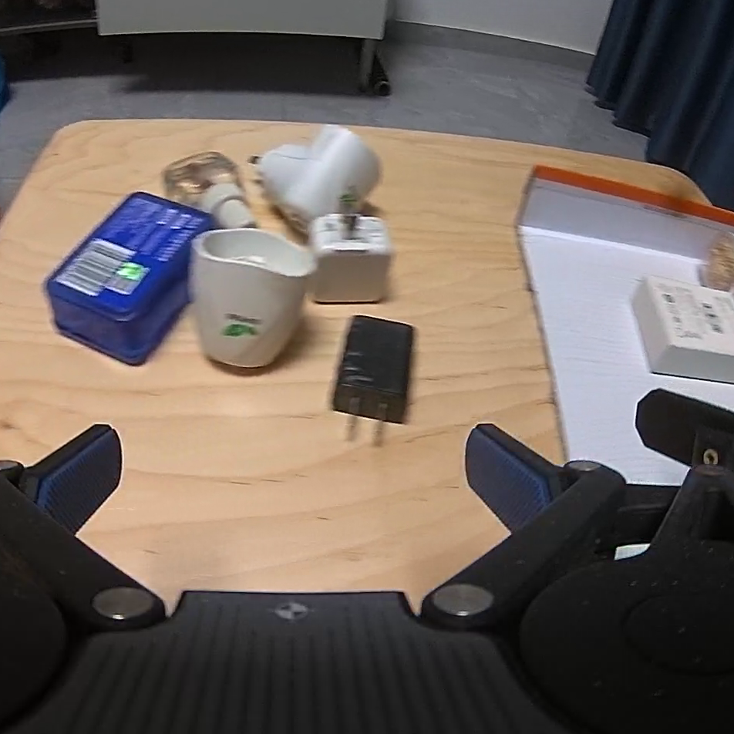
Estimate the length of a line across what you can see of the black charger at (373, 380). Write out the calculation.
Real span ≈ 4.6 cm
Endpoints: (367, 419), (385, 319)
Span in pixels = √((385 − 367)² + (419 − 319)²) = 102 px
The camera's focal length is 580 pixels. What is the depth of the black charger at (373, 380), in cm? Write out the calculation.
Distance = focal length × real span ÷ span in pixels = 580 × 4.6 ÷ 102 = 26.2 cm
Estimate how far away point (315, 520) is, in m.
0.213
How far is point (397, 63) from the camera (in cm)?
137.8
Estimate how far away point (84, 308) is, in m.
0.245
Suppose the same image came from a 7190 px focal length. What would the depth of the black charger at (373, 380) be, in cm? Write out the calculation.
Distance = focal length × real span ÷ span in pixels = 7190 × 4.6 ÷ 102 = 324.3 cm
